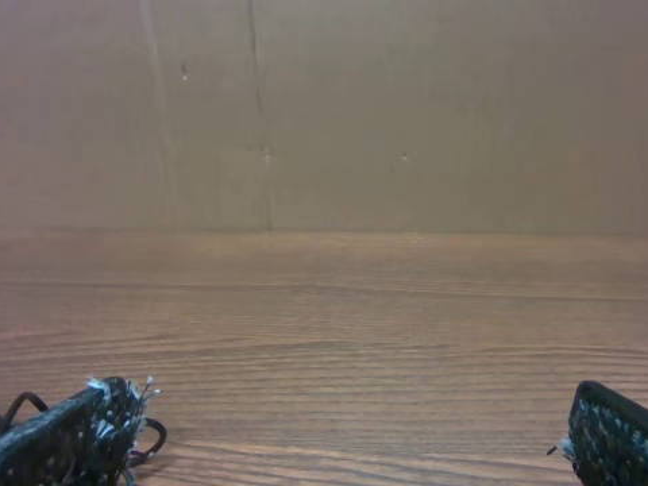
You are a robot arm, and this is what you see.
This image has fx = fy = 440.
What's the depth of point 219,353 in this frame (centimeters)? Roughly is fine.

I'd estimate 41cm.

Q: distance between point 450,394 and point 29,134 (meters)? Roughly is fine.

They're about 0.67m apart.

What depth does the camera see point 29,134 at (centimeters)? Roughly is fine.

Roughly 66cm.

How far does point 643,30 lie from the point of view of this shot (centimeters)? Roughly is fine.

Looks like 47cm.

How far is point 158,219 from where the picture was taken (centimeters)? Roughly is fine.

About 68cm from the camera.

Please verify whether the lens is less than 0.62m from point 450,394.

yes

